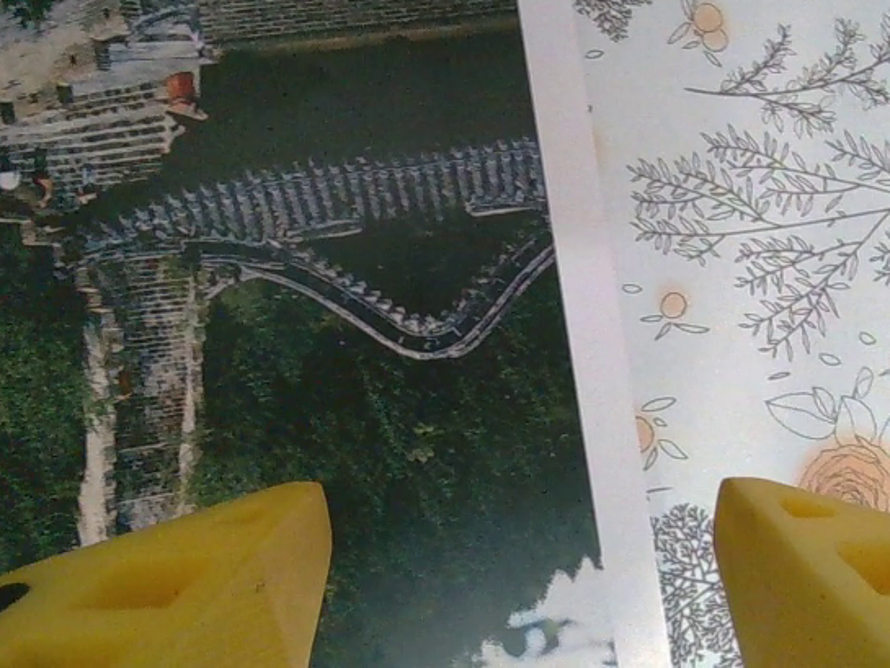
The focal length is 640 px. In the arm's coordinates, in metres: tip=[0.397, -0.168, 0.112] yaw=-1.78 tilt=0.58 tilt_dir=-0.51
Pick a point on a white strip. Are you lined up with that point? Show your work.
White strip: at (582, 255)
Where the gripper would land: (459, 427)
Error right in the image ≈ 0.037 m
Error up in the image ≈ 0.050 m
Image right, in the arm's axes = (cos(yaw), sin(yaw)) = (cos(-1.78), sin(-1.78)) = (-0.208, -0.978)
Image up, in the arm's axes = (-sin(yaw), cos(yaw)) = (0.978, -0.208)
Move = error right × image right + error up × image up = 0.037 × (-0.208, -0.978) + 0.050 × (0.978, -0.208) = (0.041, -0.047) m
Target = tip + move = (0.397, -0.168) + (0.041, -0.047) = (0.438, -0.215) m
Length of the move = √(0.041² + (-0.047)²) = 0.062 m
Lined up (within 0.02 m)? 0.062 ≥ 0.02, so no
